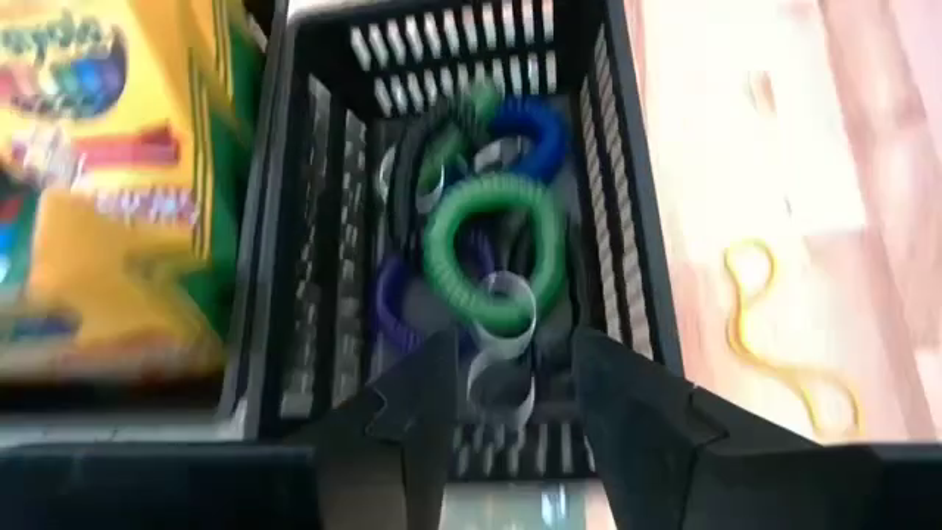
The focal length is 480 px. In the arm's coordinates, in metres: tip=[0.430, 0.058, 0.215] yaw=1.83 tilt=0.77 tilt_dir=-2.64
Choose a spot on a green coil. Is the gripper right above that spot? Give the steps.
Green coil: at (493, 252)
Where the gripper would land: (542, 388)
Error right in the image ≈ -0.014 m
Error up in the image ≈ 0.046 m
Image right, in the arm's axes = (cos(yaw), sin(yaw)) = (cos(1.83), sin(1.83)) = (-0.256, 0.967)
Image up, in the arm's axes = (-sin(yaw), cos(yaw)) = (-0.967, -0.256)
Move = error right × image right + error up × image up = -0.014 × (-0.256, 0.967) + 0.046 × (-0.967, -0.256) = (-0.041, -0.025) m
Target = tip + move = (0.430, 0.058) + (-0.041, -0.025) = (0.389, 0.033) m
Length of the move = √((-0.041)² + (-0.025)²) = 0.048 m
Lined up (within 0.02 m)? 0.048 ≥ 0.02, so no
